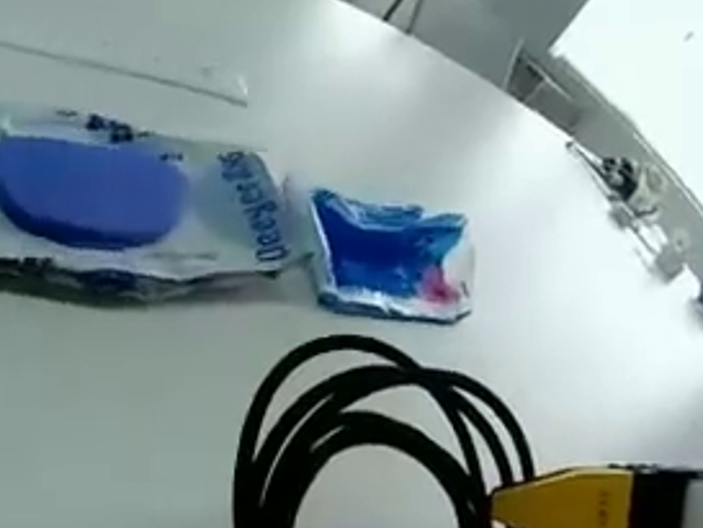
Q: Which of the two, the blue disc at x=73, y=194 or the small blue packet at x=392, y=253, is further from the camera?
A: The small blue packet.
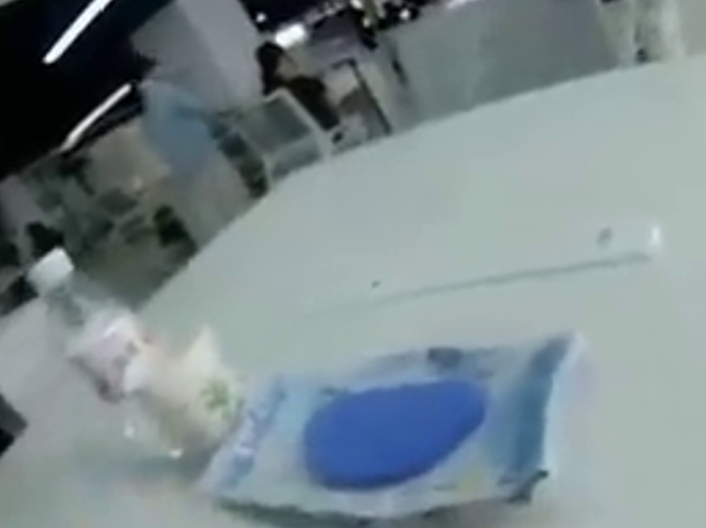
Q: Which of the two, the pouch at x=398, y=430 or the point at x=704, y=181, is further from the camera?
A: The point at x=704, y=181.
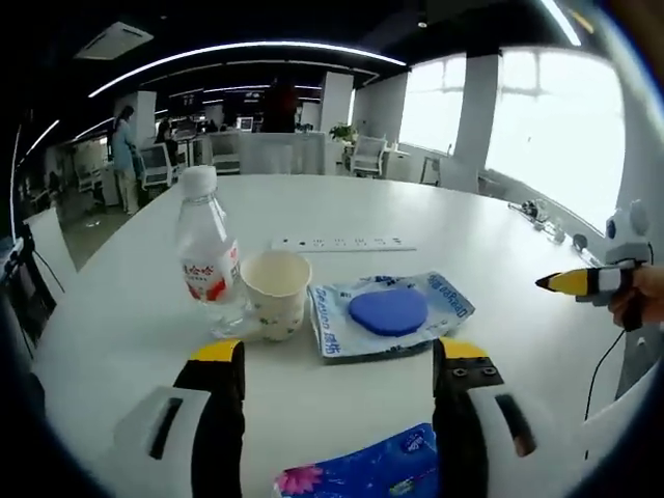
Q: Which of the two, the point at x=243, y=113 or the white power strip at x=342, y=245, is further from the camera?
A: The point at x=243, y=113.
